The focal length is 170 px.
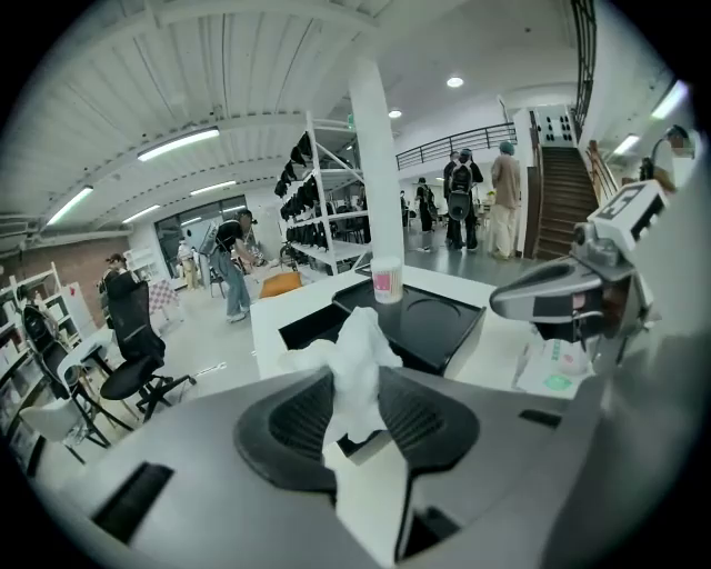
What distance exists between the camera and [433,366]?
16.0cm

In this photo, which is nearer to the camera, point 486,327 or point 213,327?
point 486,327

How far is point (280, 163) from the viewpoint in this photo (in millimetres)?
3839

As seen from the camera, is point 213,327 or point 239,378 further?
point 213,327

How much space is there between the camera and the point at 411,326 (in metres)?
0.23

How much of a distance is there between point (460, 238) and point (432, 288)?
2940 mm

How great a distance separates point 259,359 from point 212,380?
1.51m

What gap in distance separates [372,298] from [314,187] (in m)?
1.42

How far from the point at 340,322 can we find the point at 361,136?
1776mm

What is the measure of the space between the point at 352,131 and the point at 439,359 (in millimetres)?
2028

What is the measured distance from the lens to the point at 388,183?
1424 mm

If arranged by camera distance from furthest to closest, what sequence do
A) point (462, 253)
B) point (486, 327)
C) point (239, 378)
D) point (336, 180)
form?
point (462, 253)
point (336, 180)
point (239, 378)
point (486, 327)

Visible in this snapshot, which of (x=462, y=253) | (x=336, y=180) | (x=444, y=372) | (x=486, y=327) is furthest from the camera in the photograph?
(x=462, y=253)

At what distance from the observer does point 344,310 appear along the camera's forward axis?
0.30 metres

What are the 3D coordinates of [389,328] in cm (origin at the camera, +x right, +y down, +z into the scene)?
(4.9, 6.3, 23.5)

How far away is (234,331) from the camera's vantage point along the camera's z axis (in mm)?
1805

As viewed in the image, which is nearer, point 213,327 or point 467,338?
point 467,338

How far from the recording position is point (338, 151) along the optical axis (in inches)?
72.94

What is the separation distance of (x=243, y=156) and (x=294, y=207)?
2.94m

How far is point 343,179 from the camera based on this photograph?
178.6 centimetres

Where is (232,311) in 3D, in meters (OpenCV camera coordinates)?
(-1.751, 0.390, 2.071)

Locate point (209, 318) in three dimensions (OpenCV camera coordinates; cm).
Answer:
(-236.2, 55.0, 218.6)

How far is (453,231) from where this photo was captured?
273.1cm
